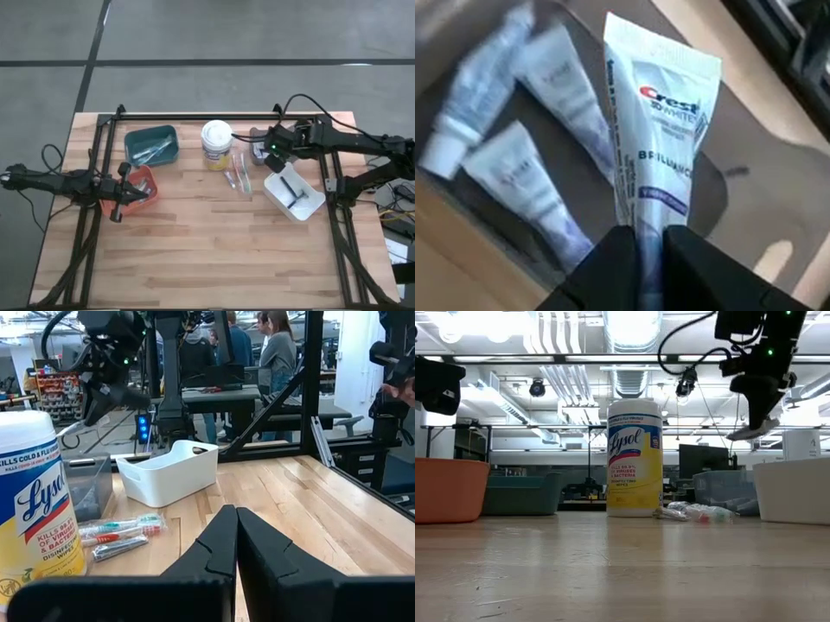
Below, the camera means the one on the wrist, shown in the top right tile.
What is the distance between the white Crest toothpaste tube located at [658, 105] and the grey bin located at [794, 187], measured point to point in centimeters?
25.1 cm

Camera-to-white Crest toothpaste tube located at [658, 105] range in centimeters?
11.4 cm

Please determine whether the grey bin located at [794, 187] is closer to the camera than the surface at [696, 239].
no

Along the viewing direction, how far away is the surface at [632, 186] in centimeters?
10.6 cm

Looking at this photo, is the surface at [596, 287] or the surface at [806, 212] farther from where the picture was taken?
the surface at [806, 212]

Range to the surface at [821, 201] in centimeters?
34.6 cm

